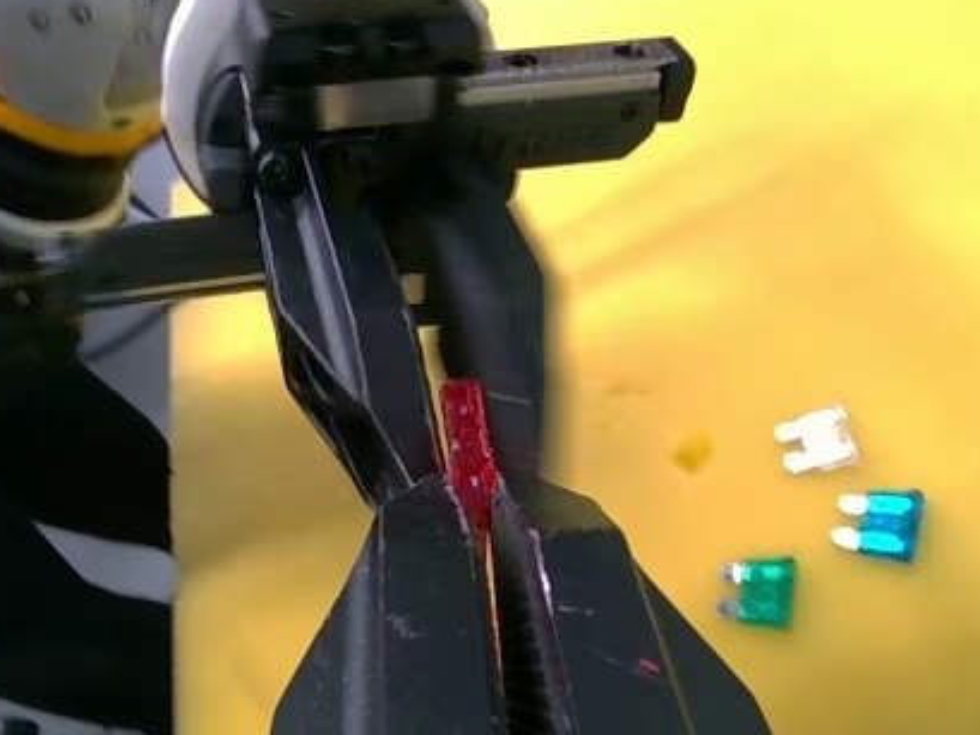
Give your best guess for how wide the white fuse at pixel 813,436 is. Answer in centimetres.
Approx. 1.7 cm

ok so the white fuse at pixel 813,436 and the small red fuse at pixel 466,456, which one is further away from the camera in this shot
The white fuse

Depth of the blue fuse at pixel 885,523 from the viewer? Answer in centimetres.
Approx. 22.6 cm

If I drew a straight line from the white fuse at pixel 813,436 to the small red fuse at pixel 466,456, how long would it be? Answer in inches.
Approx. 7.5 in

